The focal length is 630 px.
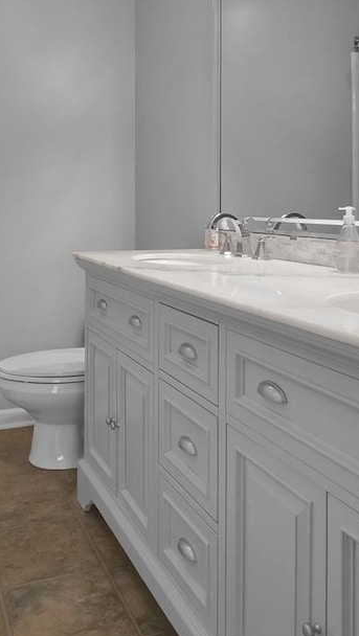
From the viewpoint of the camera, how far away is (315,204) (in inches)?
73.4

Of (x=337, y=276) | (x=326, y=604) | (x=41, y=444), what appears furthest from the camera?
(x=41, y=444)

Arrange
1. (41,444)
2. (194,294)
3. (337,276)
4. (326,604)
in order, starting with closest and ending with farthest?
1. (326,604)
2. (194,294)
3. (337,276)
4. (41,444)

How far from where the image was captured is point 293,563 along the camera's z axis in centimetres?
107

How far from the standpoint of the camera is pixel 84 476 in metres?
2.20

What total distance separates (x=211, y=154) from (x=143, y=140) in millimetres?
719

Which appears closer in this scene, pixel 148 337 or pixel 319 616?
pixel 319 616

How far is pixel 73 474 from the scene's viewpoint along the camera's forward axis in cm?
255

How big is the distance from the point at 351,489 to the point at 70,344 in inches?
92.7

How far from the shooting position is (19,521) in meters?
2.17

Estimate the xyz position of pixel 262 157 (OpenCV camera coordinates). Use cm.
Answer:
(28, -55, 211)

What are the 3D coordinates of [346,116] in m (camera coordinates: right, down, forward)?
(0.46, -0.56, 1.70)

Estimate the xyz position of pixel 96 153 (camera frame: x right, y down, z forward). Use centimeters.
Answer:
(-41, -83, 303)

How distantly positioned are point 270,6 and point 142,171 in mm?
1215

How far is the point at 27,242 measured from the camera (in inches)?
116

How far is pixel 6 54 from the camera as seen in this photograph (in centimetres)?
275

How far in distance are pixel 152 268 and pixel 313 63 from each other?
2.59 feet

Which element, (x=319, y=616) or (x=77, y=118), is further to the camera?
(x=77, y=118)

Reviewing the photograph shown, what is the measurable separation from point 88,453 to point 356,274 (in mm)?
1097

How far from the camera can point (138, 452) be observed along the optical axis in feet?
5.70

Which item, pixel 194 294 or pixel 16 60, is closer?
pixel 194 294

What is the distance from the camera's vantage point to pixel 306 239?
1.93 meters

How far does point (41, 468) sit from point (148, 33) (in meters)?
2.02
